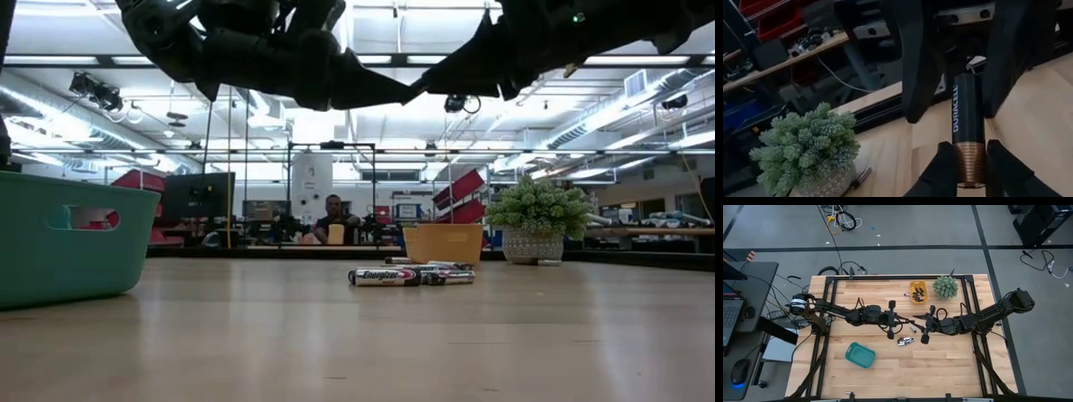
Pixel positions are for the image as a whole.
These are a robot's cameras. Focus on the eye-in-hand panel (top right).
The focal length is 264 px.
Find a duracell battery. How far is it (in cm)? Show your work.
Location: (967, 128)
Edges: (952, 130), (983, 130)
Span in the image = 983 - 952 = 31 px
Real span ≈ 1.3 cm
Depth = focal length · real span / span in the image = 264 · 1.3 / 31 = 11.1 cm
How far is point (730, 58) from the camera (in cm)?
298.7
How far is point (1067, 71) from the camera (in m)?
0.455
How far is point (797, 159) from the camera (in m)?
0.361
